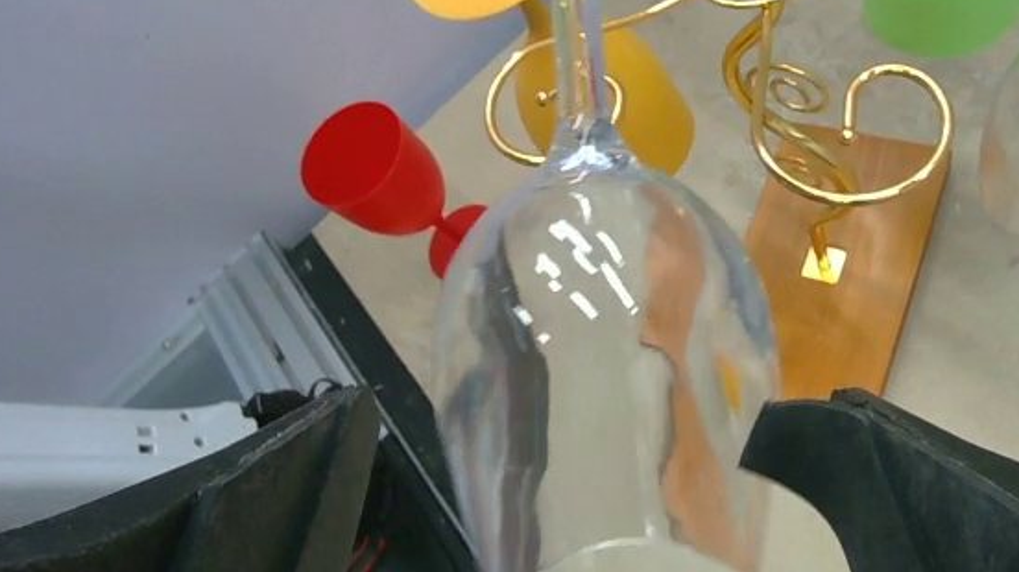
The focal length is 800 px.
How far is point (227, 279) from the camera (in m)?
0.767
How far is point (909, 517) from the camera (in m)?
0.104
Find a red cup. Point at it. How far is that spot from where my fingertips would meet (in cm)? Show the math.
Where the fingertips would meet: pixel (594, 426), depth ≈ 14.6 cm
Red cup: pixel (346, 165), depth ≈ 58.5 cm
Forward = object depth - fingertip depth = 58.5 - 14.6 = 43.9 cm
Right of the fingertips ≈ -18.8 cm
Down from the fingertips ≈ -8.2 cm
Total distance = sqrt(forward^2 + right^2 + down^2) = sqrt(43.9^2 + (-18.8)^2 + (-8.2)^2) = 48.5 cm
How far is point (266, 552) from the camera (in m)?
0.099
